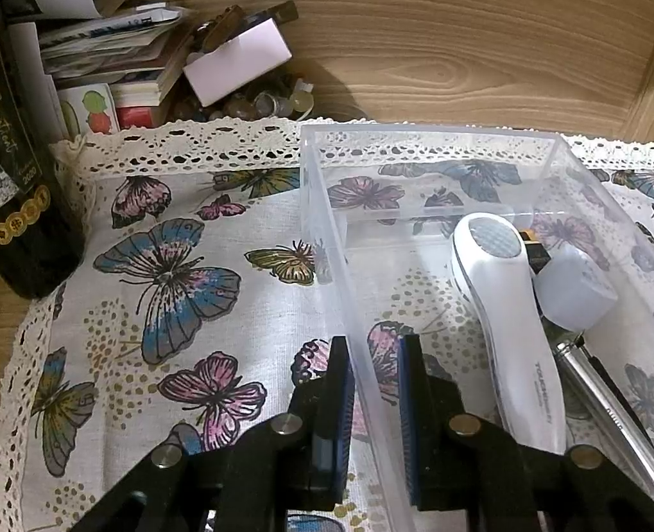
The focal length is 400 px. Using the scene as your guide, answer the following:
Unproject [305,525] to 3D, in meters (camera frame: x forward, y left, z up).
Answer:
(0.132, 0.012, -0.102)

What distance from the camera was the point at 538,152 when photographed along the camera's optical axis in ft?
0.67

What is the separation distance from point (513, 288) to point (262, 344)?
12.4 centimetres

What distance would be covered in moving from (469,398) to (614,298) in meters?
0.09

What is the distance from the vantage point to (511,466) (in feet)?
0.20

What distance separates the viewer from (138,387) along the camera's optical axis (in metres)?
0.17

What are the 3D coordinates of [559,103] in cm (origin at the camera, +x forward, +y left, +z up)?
(36.2, -25.8, 18.4)

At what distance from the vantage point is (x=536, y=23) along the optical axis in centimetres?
29.3

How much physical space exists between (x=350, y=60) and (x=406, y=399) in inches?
12.26

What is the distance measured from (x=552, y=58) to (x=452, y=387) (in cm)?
39.2

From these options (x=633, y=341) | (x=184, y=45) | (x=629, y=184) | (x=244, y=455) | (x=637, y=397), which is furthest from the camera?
(x=629, y=184)

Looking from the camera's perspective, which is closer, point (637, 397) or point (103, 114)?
point (637, 397)

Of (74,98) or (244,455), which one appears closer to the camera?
(244,455)

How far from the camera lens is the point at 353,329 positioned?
4.76 inches

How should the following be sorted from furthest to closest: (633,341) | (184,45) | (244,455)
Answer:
1. (184,45)
2. (633,341)
3. (244,455)

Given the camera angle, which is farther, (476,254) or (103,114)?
(103,114)

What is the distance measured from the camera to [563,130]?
0.39m

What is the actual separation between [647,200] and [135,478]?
0.43 m

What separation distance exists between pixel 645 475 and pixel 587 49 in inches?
16.09

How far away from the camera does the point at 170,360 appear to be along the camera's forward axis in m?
0.18

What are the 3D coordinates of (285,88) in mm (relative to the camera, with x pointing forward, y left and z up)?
(281, 35, 135)

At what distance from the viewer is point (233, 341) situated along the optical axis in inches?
7.42

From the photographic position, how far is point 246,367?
0.587 ft
